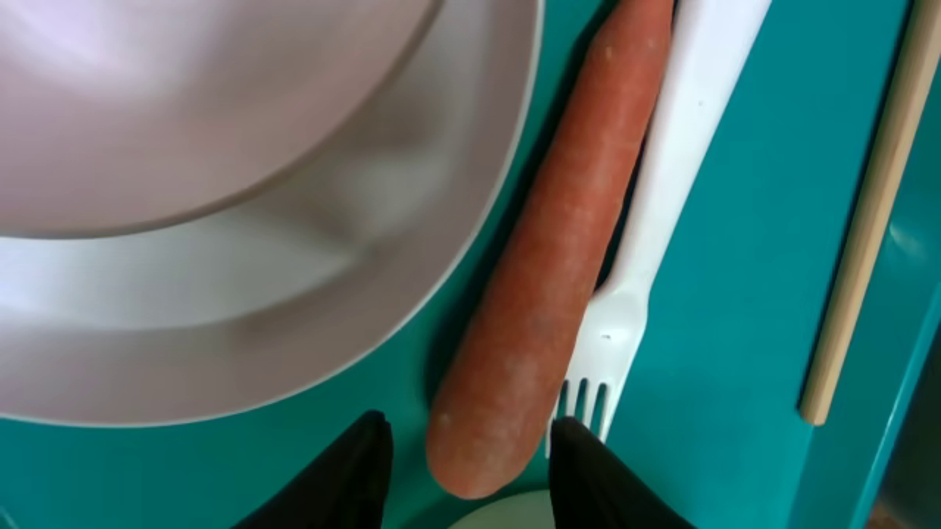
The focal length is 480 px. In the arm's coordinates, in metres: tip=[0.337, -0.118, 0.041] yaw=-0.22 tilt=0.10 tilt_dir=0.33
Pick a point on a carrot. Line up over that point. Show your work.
Carrot: at (494, 398)
Going straight down, the gripper lands at: (459, 358)
Gap right in the picture ≈ 0.009 m
Gap up in the picture ≈ -0.007 m
Picture right, in the arm's axes = (cos(yaw), sin(yaw)) = (cos(-0.22), sin(-0.22)) = (0.976, -0.218)
Picture up, in the arm's axes = (-sin(yaw), cos(yaw)) = (0.218, 0.976)
Move = gap right × picture right + gap up × picture up = 0.009 × (0.976, -0.218) + (-0.007) × (0.218, 0.976) = (0.007, -0.009) m
New position = tip + move = (0.337, -0.118) + (0.007, -0.009) = (0.344, -0.127) m
Distance to move = √(0.007² + (-0.009)²) = 0.011 m
Lined up to begin with (within 0.02 m)? 0.011 < 0.02, so yes
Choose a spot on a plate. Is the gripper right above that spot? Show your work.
Plate: at (174, 324)
Going straight down, the gripper lands at: (459, 358)
Gap right in the picture ≈ -0.074 m
Gap up in the picture ≈ 0.005 m
Picture right, in the arm's axes = (cos(yaw), sin(yaw)) = (cos(-0.22), sin(-0.22)) = (0.976, -0.218)
Picture up, in the arm's axes = (-sin(yaw), cos(yaw)) = (0.218, 0.976)
Move = gap right × picture right + gap up × picture up = -0.074 × (0.976, -0.218) + 0.005 × (0.218, 0.976) = (-0.071, 0.021) m
New position = tip + move = (0.337, -0.118) + (-0.071, 0.021) = (0.266, -0.097) m
Distance to move = √((-0.071)² + 0.021²) = 0.074 m
Lined up (within 0.02 m)? 0.074 ≥ 0.02, so no
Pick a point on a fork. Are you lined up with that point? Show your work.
Fork: at (716, 24)
Going straight down, the gripper lands at: (459, 358)
Gap right in the picture ≈ 0.053 m
Gap up in the picture ≈ 0.076 m
Picture right, in the arm's axes = (cos(yaw), sin(yaw)) = (cos(-0.22), sin(-0.22)) = (0.976, -0.218)
Picture up, in the arm's axes = (-sin(yaw), cos(yaw)) = (0.218, 0.976)
Move = gap right × picture right + gap up × picture up = 0.053 × (0.976, -0.218) + 0.076 × (0.218, 0.976) = (0.068, 0.063) m
New position = tip + move = (0.337, -0.118) + (0.068, 0.063) = (0.405, -0.055) m
Distance to move = √(0.068² + 0.063²) = 0.093 m
Lined up (within 0.02 m)? 0.093 ≥ 0.02, so no
